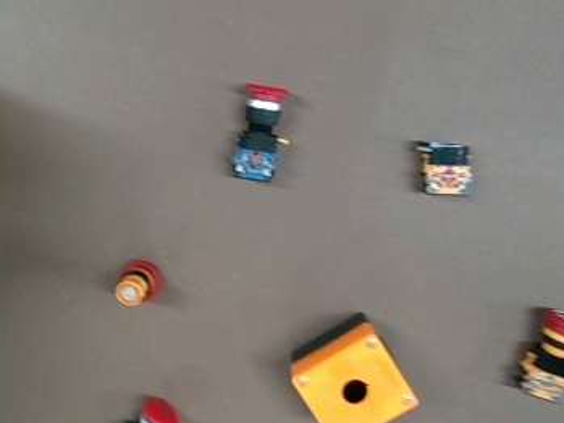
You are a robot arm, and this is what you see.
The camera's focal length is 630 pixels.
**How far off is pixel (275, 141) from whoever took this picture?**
About 524 mm

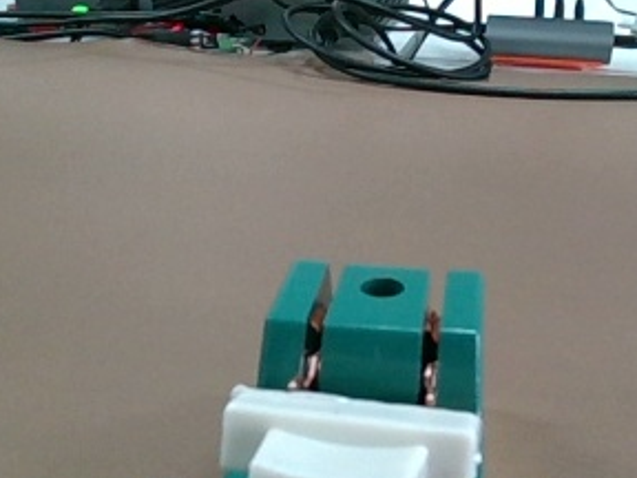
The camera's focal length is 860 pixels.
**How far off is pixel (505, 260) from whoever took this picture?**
About 299 mm

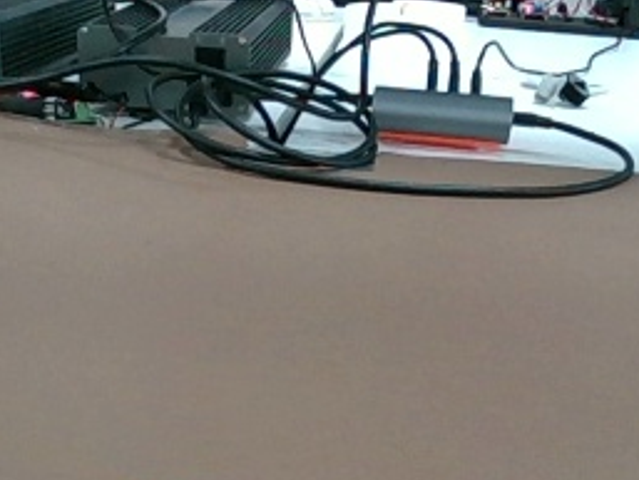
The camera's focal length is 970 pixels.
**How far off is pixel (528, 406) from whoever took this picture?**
About 332 mm

